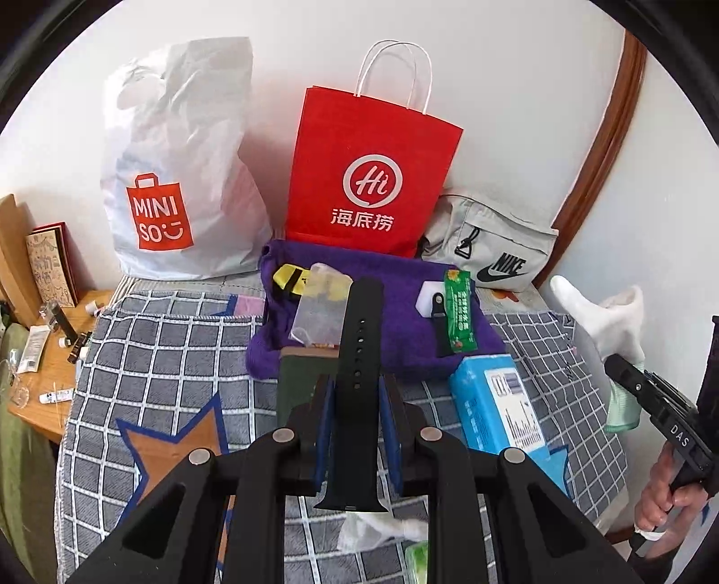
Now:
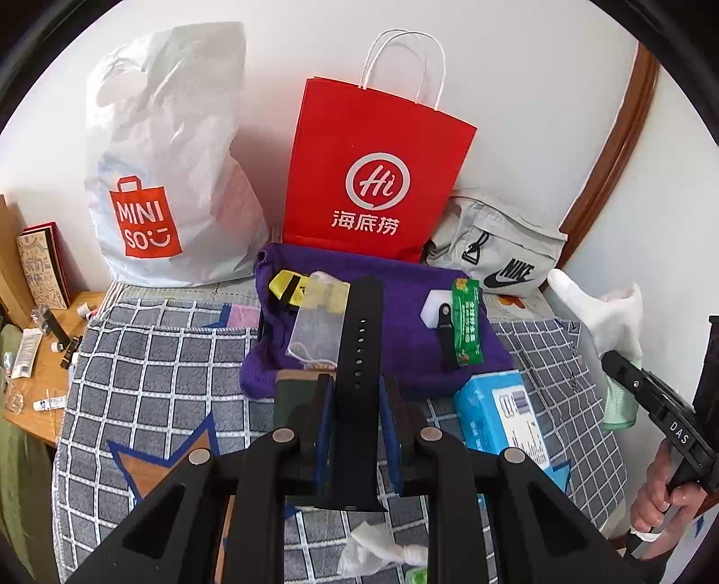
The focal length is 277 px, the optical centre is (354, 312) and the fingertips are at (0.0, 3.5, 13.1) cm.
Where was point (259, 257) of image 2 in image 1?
[263, 251]
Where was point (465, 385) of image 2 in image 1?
[458, 367]
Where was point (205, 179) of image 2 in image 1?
[216, 176]
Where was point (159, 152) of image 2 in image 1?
[175, 152]
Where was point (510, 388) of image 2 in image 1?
[502, 369]
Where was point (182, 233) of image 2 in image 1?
[194, 227]
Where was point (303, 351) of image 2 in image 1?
[305, 335]
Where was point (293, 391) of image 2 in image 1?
[295, 372]
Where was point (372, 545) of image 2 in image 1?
[371, 518]
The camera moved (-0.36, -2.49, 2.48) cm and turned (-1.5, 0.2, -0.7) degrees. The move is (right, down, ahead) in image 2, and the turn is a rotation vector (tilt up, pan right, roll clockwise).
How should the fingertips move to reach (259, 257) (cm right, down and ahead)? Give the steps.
In image 1: (263, 251)
Lens distortion: small
Corrected for the turn = (263, 251) rotated by (1.5, -0.2, 0.7) degrees = (262, 242)
Parallax in y = 242 - 257 = -15 px
Pixels from centre = 242 - 312 = -70 px
Depth = (focal length * move down - pixels from centre * move ahead) / parallax = (277 * (-2.49) - (-70) * 2.48) / (-15) = (-689.73 - (-173.6)) / (-15) = -516.13 / (-15) = 34.4 cm
Right of the camera: about -12.6 cm
Down from the camera: about -7.2 cm
Offset = (right, down, depth) - fingertips = (-12.6, -7.2, 34.4) - (0.0, 3.5, 13.1) = (-12.6, -10.7, 21.3) cm
If I closed now, would that point be between the fingertips? no
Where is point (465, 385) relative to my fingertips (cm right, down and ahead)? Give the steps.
In image 1: (458, 367)
Lens distortion: too large to triangulate
Depth: about 30.5 cm
Right of the camera: about 13.2 cm
Down from the camera: about 8.7 cm
Offset = (right, down, depth) - fingertips = (13.2, 8.7, 30.5) - (0.0, 3.5, 13.1) = (13.2, 5.2, 17.4) cm
If I closed now, would that point be between the fingertips? no
